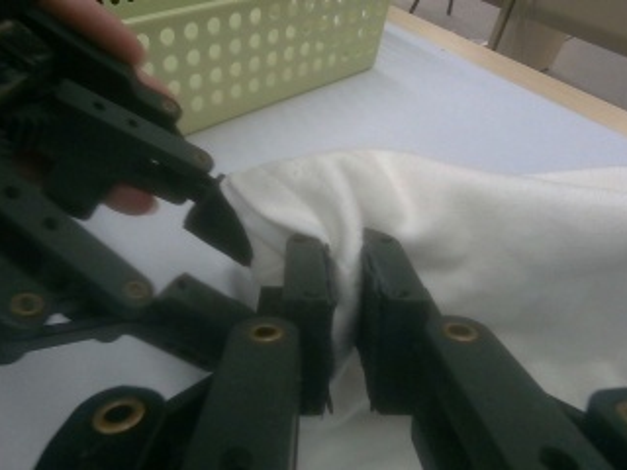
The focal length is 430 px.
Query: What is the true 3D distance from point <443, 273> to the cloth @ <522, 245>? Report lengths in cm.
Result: 2.2
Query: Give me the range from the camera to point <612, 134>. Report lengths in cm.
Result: 33.6
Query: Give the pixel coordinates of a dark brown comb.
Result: No dark brown comb visible
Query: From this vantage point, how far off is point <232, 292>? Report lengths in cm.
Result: 20.3
